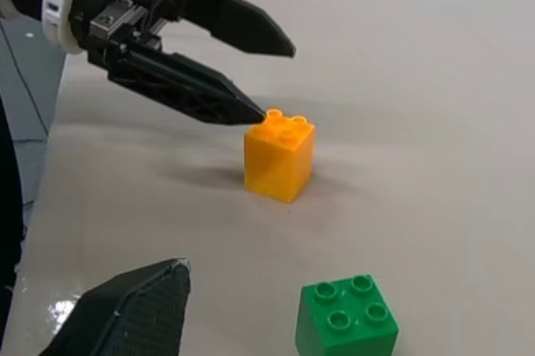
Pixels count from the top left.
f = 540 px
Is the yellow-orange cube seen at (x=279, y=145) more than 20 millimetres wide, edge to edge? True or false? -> true
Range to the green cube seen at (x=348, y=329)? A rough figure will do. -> 196 millimetres
